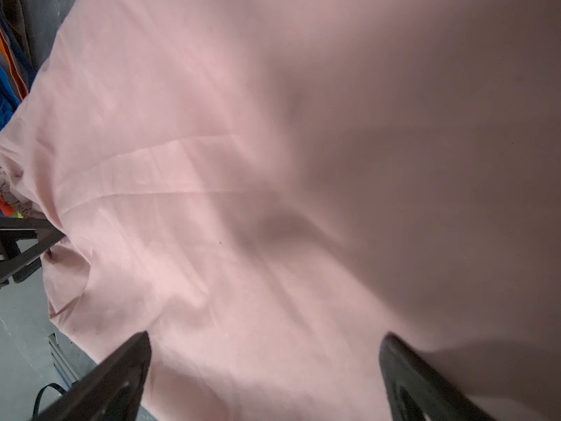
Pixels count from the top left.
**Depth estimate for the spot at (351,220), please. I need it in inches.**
4.0in

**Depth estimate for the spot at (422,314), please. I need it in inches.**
3.7in

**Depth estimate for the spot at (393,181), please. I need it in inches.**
3.6in

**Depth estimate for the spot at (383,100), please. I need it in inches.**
3.4in

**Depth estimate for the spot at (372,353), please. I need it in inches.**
4.2in

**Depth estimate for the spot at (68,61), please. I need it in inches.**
6.2in

